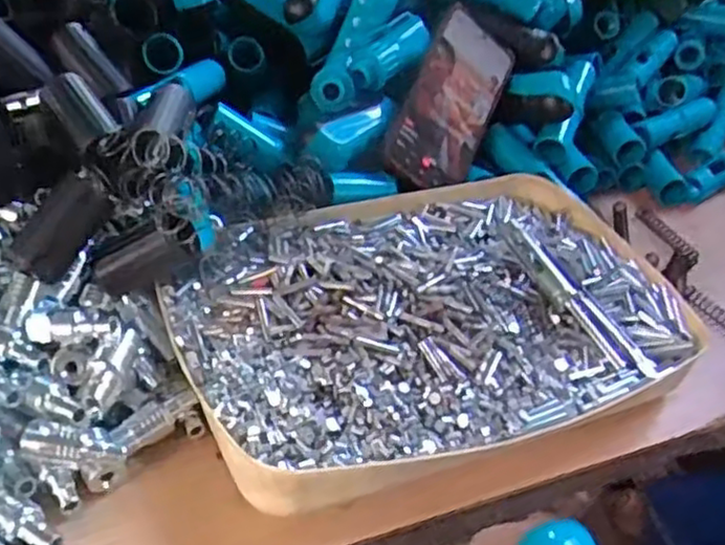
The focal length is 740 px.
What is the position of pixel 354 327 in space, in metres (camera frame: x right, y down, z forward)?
(-0.005, 0.033, 0.440)

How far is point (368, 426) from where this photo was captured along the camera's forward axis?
15.78 inches

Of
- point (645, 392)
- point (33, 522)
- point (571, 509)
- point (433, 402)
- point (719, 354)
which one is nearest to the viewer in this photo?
point (33, 522)

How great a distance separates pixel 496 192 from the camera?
609 millimetres

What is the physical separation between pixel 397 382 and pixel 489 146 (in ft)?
1.065

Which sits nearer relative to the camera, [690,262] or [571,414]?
[571,414]

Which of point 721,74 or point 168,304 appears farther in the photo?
point 721,74

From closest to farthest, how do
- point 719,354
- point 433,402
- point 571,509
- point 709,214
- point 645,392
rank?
point 433,402
point 645,392
point 719,354
point 709,214
point 571,509

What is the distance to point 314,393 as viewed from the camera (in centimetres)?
40.7

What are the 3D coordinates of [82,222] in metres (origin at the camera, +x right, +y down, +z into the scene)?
(-0.169, -0.030, 0.442)

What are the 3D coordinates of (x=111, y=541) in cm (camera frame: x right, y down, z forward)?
(-13.1, 14.0, 37.8)

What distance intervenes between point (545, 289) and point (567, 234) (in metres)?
0.095

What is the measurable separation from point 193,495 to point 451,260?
0.749 feet

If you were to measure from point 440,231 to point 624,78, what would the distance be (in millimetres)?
317

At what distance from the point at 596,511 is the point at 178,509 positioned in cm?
60.1

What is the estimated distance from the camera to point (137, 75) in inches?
23.23

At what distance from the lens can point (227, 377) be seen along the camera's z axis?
408 mm

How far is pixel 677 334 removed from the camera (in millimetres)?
502

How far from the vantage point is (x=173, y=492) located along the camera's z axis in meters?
0.405

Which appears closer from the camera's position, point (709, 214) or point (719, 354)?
point (719, 354)

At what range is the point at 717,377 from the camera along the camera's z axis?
58.5 cm

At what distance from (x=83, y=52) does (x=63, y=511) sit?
1.071 ft

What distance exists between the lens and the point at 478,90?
24.89 inches
